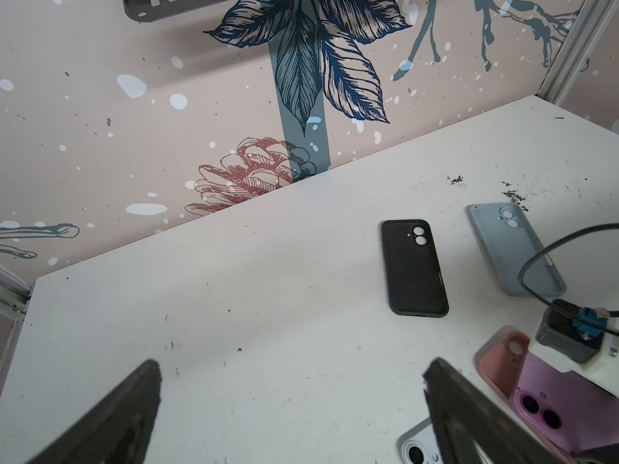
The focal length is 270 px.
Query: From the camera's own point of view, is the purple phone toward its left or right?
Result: Right
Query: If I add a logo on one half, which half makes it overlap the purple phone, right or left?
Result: Right
